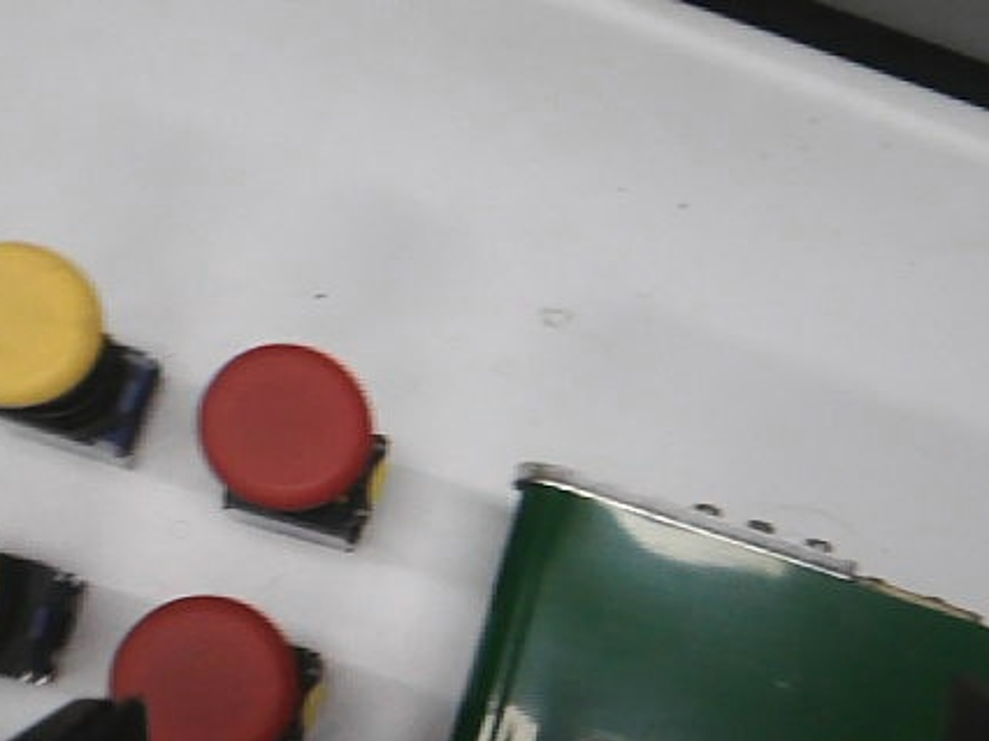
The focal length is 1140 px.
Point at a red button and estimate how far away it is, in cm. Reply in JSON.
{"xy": [282, 419], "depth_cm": 25.4}
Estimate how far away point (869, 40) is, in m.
0.38
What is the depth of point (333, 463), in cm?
25.3
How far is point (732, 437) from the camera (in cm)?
34.5
